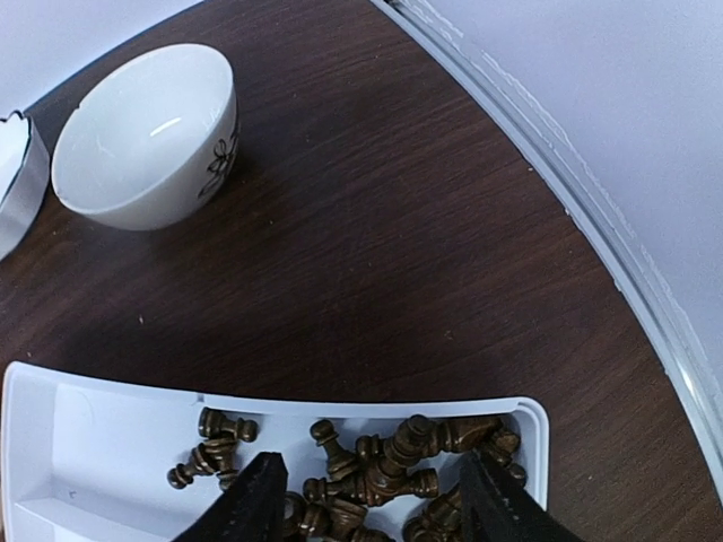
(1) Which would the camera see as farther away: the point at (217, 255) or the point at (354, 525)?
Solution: I'd go with the point at (217, 255).
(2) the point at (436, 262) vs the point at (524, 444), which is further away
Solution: That's the point at (436, 262).
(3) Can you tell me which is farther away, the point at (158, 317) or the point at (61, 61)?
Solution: The more distant is the point at (61, 61).
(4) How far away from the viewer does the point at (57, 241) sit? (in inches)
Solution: The camera is 8.5 inches from the point at (57, 241).
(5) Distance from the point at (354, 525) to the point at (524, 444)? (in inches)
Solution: Straight line: 3.1 inches.
